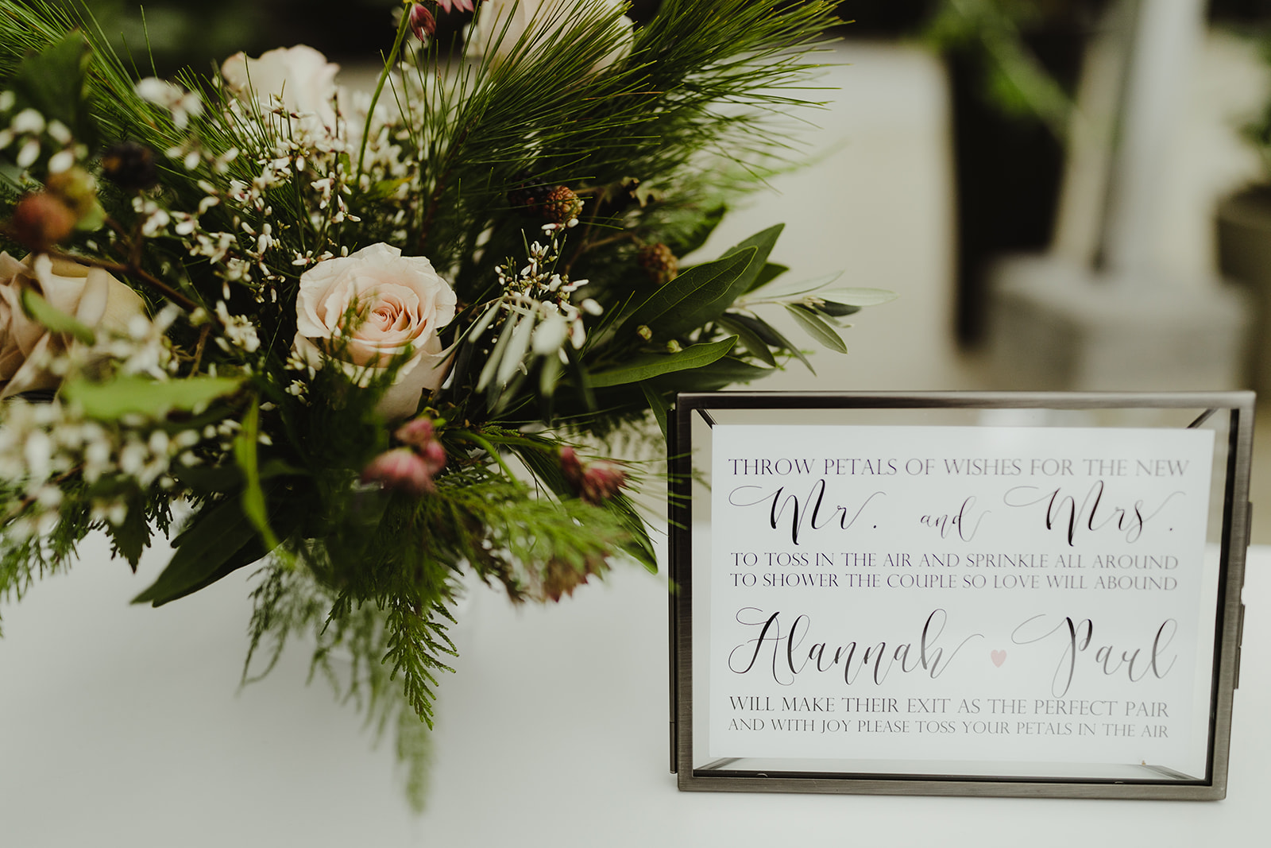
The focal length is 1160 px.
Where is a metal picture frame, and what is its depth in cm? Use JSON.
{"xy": [952, 422], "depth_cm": 42.5}
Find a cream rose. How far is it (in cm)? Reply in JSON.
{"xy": [376, 320], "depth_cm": 42.1}
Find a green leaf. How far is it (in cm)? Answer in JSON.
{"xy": [146, 396], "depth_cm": 34.6}
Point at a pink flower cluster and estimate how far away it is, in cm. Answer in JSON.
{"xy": [410, 460], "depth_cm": 36.5}
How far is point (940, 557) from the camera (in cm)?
43.4
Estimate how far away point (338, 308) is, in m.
0.414
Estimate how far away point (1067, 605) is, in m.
0.432
